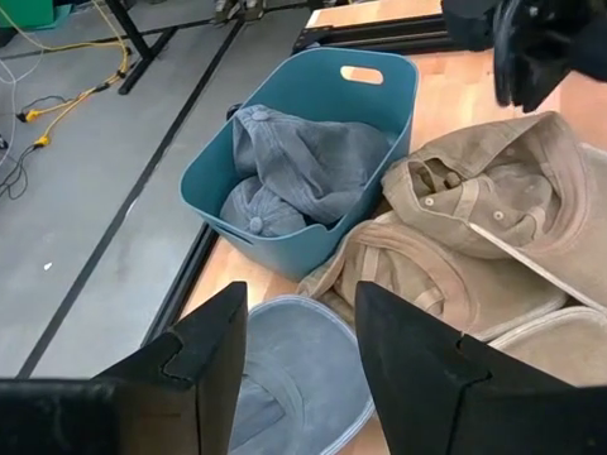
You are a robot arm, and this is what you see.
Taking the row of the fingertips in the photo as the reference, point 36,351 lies below it.
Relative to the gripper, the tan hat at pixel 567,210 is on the right.
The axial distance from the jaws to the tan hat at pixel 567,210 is 27.5 cm.
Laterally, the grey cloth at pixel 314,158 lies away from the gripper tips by 3.9 cm right.
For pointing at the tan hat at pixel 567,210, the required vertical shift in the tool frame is down.
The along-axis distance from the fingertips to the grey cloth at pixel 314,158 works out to 32.8 cm.
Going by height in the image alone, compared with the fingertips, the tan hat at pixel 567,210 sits higher.
